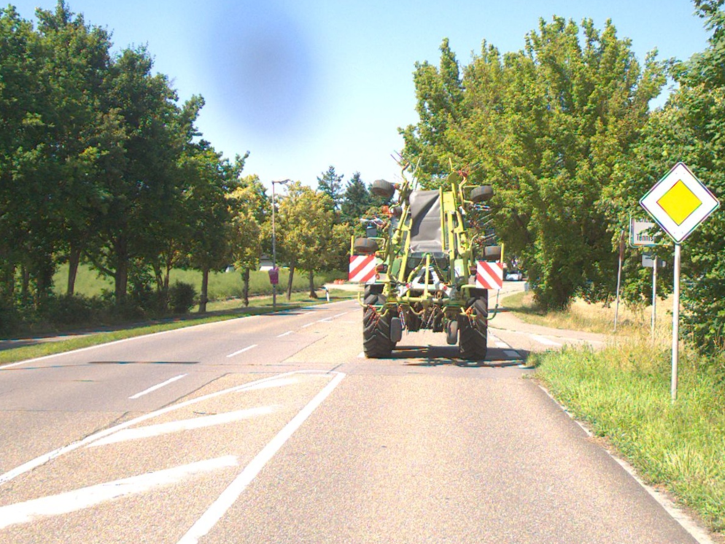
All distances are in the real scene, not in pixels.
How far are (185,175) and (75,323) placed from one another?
10198 millimetres

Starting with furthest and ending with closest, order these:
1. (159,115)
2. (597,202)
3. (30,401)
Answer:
(159,115), (597,202), (30,401)

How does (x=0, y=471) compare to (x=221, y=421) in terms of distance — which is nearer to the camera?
(x=0, y=471)

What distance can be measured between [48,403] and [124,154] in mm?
24320

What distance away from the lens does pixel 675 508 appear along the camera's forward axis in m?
6.42

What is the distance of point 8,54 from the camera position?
106 ft

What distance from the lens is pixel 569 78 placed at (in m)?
43.7

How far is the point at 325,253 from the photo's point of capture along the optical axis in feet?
250

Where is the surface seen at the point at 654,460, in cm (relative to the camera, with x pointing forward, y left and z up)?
(752, -226, -140)

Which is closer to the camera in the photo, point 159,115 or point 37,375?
point 37,375

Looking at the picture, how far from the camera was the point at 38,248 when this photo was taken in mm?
37295

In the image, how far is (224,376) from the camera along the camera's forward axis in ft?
49.6

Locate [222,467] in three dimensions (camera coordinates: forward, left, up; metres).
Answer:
(8.04, 1.11, -1.49)

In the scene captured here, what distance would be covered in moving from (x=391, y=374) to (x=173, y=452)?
7058mm

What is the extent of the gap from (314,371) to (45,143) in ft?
68.7

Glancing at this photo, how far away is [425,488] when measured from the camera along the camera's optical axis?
23.4 ft

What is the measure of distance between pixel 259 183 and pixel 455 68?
23007 millimetres

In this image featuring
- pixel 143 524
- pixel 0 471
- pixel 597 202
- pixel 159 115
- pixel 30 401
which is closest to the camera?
pixel 143 524

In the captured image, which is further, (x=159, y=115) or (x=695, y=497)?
(x=159, y=115)

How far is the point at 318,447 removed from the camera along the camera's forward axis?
29.0ft

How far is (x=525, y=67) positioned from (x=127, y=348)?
1125 inches

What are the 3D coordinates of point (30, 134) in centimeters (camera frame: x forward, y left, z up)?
(3346, 1081, 430)

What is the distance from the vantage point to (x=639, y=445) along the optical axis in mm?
8147
